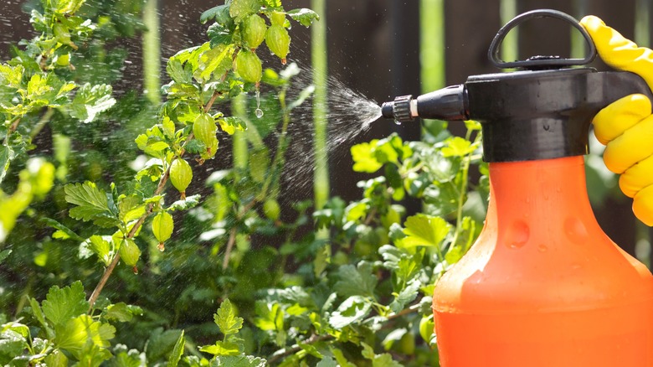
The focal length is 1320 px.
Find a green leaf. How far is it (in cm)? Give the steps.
Position in the image: (83, 335)
Edges: (54, 338), (115, 332)
Size in pixels = √((115 - 54)² + (338 - 332)²) = 61 px
Physical size ≈ 3.9 cm
Depth = focal length × physical size / size in pixels = 1320 × 3.9 / 61 = 84.4 cm
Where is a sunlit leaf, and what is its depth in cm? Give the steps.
Position in the image: (89, 204)
Edges: (65, 185), (114, 223)
Size in pixels = √((114 - 65)² + (223 - 185)²) = 62 px
Physical size ≈ 4.1 cm
Depth = focal length × physical size / size in pixels = 1320 × 4.1 / 62 = 87.3 cm
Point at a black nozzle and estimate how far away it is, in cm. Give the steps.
Position in the image: (429, 105)
Edges: (381, 111), (466, 101)
Size in pixels = √((466 - 381)² + (111 - 101)²) = 86 px
Physical size ≈ 5.8 cm
Depth = focal length × physical size / size in pixels = 1320 × 5.8 / 86 = 89.0 cm
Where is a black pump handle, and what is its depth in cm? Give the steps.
Position in the image: (539, 60)
Edges: (490, 45), (593, 42)
Size in pixels = √((593 - 490)² + (45 - 42)²) = 103 px
Physical size ≈ 6.9 cm
Depth = focal length × physical size / size in pixels = 1320 × 6.9 / 103 = 88.4 cm
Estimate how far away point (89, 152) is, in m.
1.12
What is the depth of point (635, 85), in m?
0.90
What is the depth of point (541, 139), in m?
0.87
